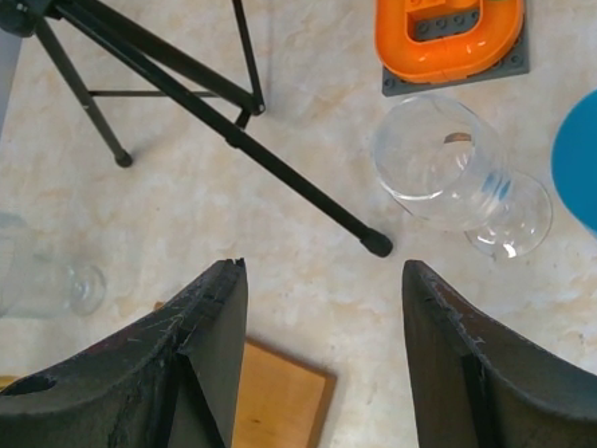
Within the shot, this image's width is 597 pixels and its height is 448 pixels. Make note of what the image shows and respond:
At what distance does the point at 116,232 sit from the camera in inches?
27.01

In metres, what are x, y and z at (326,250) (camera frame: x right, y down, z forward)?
(0.026, 0.023, 0.525)

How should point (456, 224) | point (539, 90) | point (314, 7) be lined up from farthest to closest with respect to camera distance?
point (314, 7) → point (539, 90) → point (456, 224)

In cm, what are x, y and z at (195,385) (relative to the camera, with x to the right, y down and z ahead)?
(-1.6, 2.6, 9.6)

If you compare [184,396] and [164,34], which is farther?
[164,34]

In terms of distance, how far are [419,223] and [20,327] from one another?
1.756 feet

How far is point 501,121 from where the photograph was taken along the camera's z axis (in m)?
0.456

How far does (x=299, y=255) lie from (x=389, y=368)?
5.21 inches

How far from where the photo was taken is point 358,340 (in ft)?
1.609

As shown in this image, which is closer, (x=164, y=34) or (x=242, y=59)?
(x=242, y=59)

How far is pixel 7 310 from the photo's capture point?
59.5 centimetres

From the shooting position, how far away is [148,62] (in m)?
0.398

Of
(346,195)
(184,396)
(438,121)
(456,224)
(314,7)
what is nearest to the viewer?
(184,396)

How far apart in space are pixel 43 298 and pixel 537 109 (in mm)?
520

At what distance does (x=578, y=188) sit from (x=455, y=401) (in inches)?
9.01

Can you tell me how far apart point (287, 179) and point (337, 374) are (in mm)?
174

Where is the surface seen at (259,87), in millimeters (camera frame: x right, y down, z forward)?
(-37, -133, 561)

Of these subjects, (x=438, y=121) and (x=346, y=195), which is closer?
(x=438, y=121)

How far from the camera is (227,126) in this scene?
0.422m

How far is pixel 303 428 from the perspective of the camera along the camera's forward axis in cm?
48.1

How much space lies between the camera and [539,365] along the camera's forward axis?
8.1cm

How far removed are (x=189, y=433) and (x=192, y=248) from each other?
1.734ft

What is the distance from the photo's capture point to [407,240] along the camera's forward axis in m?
0.483
